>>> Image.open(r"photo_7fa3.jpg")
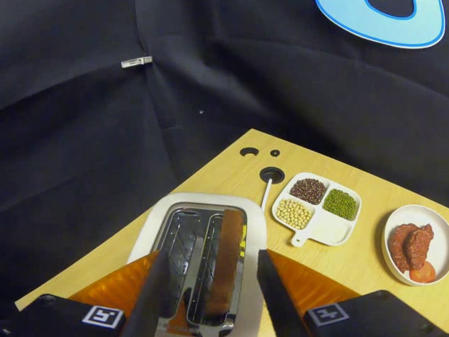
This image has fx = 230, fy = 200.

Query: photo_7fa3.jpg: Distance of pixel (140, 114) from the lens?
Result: approximately 70.7 centimeters
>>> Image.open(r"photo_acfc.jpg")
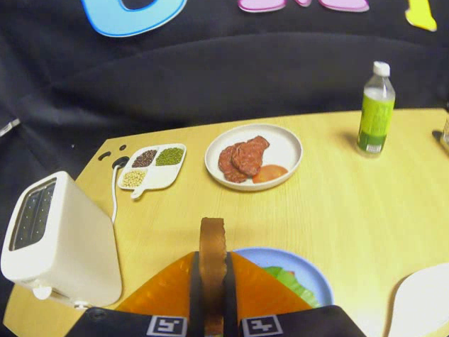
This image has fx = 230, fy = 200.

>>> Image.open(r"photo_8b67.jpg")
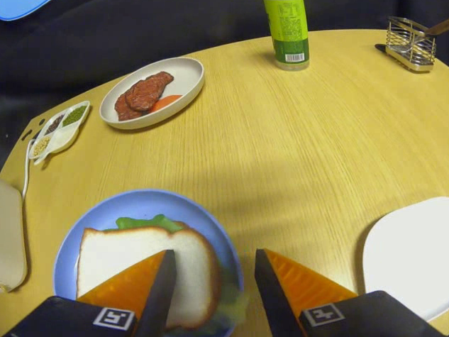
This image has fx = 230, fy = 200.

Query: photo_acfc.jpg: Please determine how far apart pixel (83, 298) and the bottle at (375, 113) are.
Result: approximately 56.7 centimeters
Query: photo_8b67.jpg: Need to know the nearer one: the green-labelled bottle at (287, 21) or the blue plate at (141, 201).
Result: the blue plate
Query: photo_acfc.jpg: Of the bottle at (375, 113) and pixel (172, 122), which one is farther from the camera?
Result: pixel (172, 122)
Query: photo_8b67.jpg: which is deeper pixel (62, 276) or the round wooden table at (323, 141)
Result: the round wooden table at (323, 141)
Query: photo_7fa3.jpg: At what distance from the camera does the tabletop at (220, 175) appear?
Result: approximately 51.2 centimeters
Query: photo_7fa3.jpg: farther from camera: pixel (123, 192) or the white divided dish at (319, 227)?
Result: pixel (123, 192)
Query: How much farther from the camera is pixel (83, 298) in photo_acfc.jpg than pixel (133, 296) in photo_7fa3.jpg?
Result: 12.6 centimeters
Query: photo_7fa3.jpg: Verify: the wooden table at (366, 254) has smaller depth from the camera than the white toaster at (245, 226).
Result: no
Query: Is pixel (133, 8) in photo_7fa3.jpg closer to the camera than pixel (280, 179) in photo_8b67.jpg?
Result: no
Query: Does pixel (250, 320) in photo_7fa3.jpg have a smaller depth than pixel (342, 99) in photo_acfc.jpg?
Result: yes
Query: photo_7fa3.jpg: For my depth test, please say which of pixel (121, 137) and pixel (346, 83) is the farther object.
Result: pixel (121, 137)
